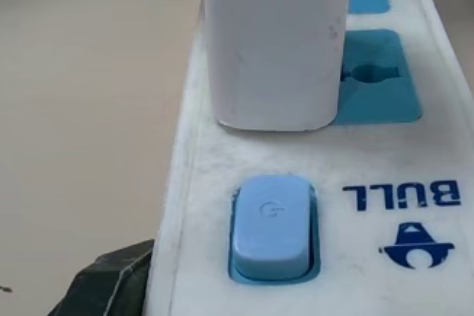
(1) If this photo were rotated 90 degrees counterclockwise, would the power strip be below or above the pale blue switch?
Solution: above
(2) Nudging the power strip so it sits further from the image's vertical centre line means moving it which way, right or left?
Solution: right
